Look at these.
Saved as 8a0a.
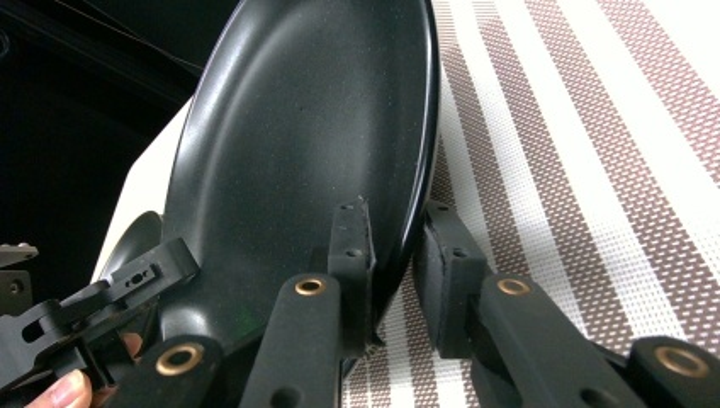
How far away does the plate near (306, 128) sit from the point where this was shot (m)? 0.186 m
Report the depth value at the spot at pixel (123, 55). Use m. 1.456 m
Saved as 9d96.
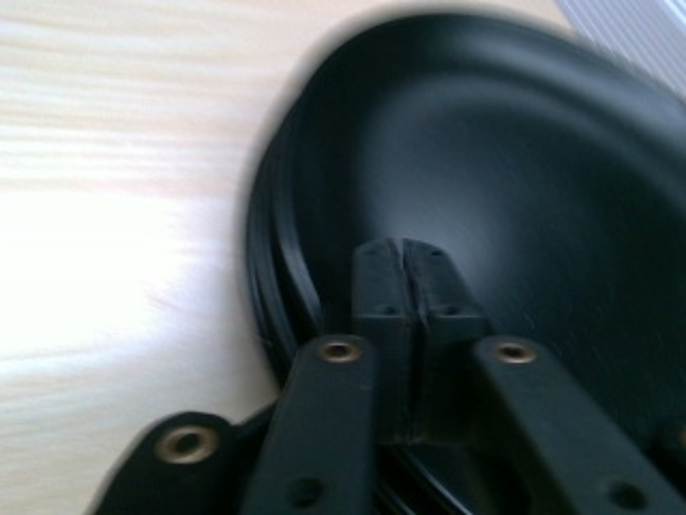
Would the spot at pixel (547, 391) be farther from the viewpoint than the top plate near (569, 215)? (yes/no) no
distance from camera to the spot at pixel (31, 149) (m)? 0.159 m
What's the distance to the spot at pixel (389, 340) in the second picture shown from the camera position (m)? 0.080 m
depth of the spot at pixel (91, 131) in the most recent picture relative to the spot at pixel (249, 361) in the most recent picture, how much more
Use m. 0.024 m
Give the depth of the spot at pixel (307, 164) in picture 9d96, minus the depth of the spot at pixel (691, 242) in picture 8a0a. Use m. 0.043 m
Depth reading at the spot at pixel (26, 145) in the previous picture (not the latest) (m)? 1.272 m
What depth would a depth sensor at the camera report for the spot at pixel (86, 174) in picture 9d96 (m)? 0.161 m
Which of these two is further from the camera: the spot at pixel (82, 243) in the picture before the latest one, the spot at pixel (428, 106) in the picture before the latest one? the spot at pixel (82, 243) in the picture before the latest one
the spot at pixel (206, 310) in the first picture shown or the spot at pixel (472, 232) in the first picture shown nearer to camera the spot at pixel (472, 232) in the first picture shown
